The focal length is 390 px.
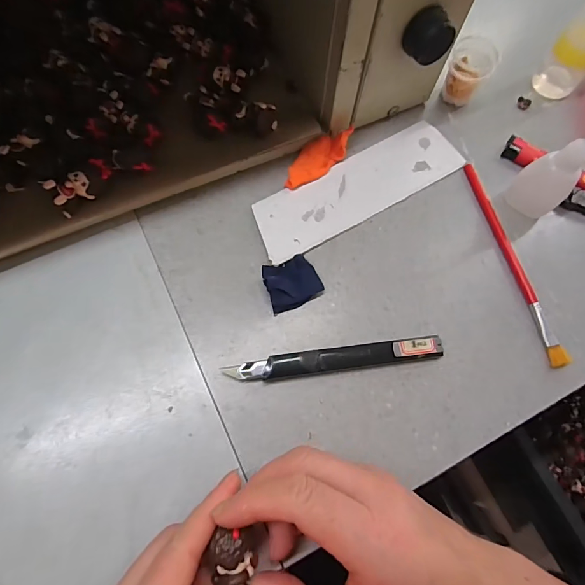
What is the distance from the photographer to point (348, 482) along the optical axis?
0.627ft

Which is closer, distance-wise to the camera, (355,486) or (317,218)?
(355,486)

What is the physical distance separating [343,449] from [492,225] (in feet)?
0.677

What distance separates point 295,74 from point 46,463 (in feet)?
1.129

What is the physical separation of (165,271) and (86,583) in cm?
18.8

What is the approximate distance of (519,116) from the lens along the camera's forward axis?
0.348 m

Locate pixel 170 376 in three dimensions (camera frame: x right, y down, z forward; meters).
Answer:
(-0.081, 0.055, 0.257)

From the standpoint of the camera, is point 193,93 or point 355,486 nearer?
point 355,486

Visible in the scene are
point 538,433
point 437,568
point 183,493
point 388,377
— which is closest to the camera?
point 437,568

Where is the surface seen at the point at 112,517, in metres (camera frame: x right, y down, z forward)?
(-0.105, 0.131, 0.229)

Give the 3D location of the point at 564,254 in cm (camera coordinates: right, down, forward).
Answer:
(21.1, -2.9, 30.1)

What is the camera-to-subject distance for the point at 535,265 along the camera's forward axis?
0.301 metres

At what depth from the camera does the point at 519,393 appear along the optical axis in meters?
0.267

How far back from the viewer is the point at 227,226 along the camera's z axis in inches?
11.74

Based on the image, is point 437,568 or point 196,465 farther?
point 196,465

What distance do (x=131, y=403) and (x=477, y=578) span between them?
209 millimetres

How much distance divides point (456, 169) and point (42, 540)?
15.07 inches

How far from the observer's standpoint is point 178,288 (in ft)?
0.910

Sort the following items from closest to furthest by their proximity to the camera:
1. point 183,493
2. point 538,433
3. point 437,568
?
point 437,568 < point 183,493 < point 538,433

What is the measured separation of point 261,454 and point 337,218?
0.581 feet

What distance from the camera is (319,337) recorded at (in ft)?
0.887

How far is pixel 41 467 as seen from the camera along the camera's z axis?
0.238 m

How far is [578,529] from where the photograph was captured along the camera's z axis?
56.7 cm
